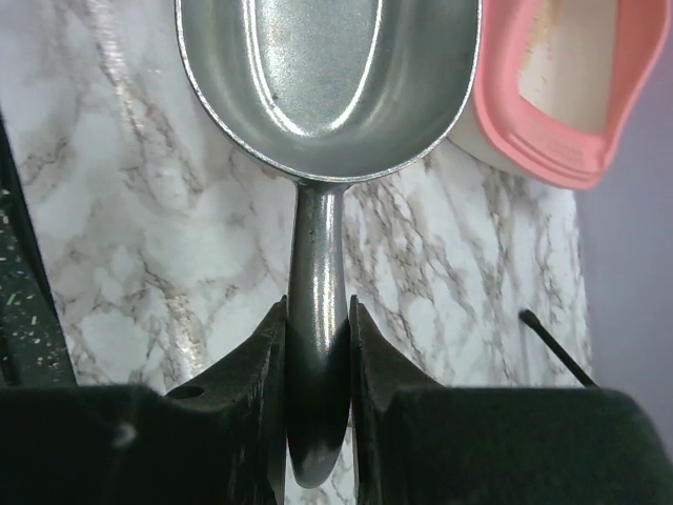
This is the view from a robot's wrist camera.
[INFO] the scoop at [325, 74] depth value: 5.4 inches
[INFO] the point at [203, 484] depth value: 1.3 inches
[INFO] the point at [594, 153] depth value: 20.0 inches
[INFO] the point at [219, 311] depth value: 13.7 inches
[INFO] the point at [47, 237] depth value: 11.1 inches
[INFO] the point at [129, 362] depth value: 12.2 inches
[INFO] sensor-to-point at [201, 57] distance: 4.3 inches
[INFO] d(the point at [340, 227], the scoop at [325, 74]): 2.2 inches
